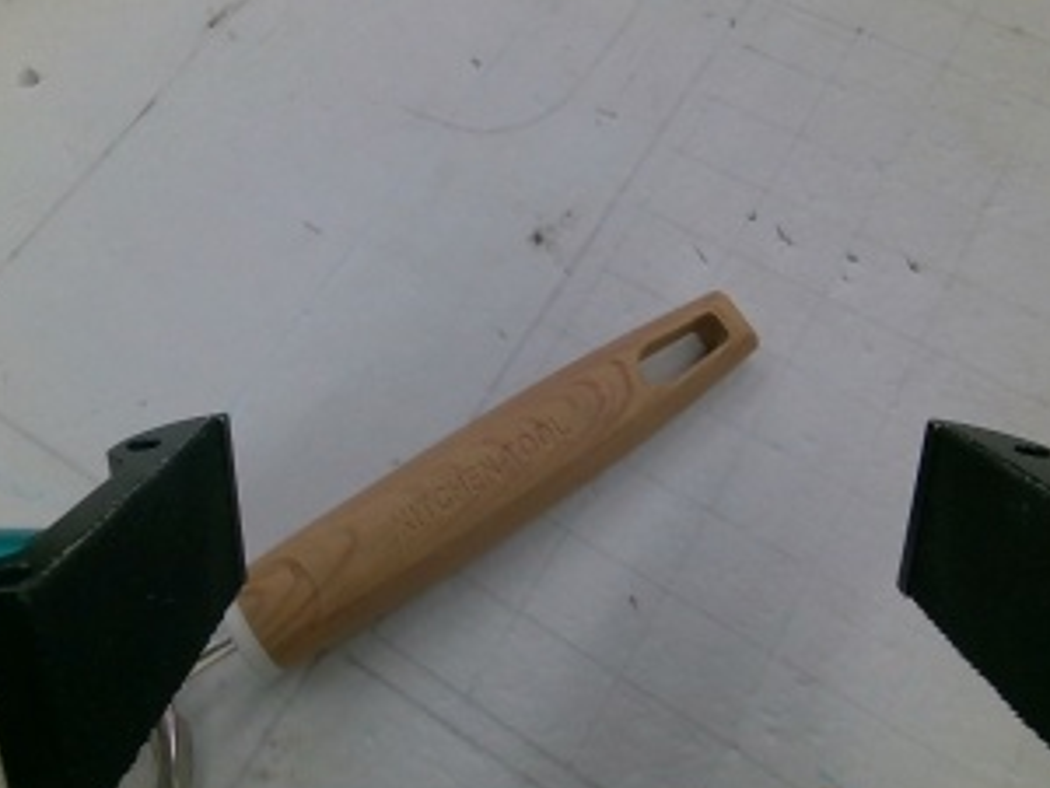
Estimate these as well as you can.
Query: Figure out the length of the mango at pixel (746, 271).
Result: There isn't a mango in this view.
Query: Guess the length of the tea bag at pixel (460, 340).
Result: I can't find the tea bag in this picture.
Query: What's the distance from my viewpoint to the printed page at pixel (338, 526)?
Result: No printed page in view, so I can't say.
